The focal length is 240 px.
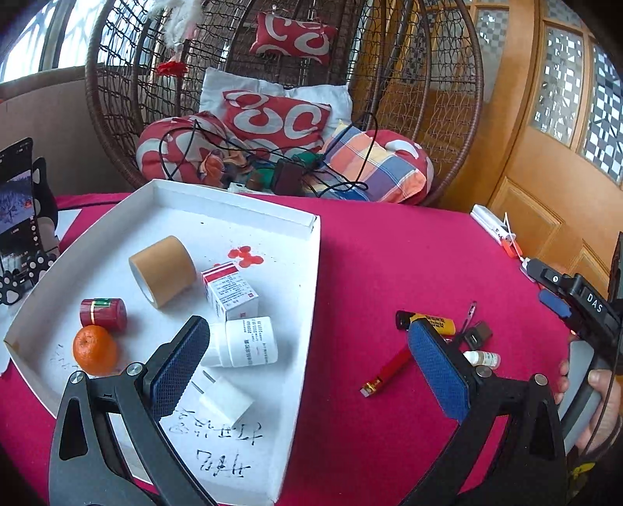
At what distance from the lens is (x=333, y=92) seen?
773 mm

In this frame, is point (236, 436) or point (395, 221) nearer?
point (236, 436)

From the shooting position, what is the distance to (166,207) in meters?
0.306

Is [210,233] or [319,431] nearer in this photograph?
[319,431]

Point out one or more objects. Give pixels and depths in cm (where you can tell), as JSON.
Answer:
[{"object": "white plug", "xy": [226, 401], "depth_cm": 12.7}, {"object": "red cylinder", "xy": [103, 313]}, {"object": "white tray", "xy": [253, 230], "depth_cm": 31.3}, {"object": "wicker egg chair", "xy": [389, 97], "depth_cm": 74.2}, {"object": "stand", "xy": [44, 194]}, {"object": "white bottle", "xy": [249, 343], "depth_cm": 15.5}]

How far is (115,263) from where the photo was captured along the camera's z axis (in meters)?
0.208

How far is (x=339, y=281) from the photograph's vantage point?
279 mm

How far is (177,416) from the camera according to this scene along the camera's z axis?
125 mm

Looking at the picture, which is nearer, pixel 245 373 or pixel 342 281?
pixel 245 373

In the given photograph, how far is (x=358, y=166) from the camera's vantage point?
0.575 meters

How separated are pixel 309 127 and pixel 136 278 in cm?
74.3

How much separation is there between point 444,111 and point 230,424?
2.837ft

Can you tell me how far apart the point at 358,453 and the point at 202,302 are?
0.627 ft

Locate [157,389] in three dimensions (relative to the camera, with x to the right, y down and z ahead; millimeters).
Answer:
(-49, 44, 57)

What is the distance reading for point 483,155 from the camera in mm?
557

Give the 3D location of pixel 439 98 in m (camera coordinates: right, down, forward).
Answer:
(0.430, -0.515, 0.575)

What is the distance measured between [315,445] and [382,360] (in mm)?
105

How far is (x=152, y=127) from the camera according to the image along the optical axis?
0.346m
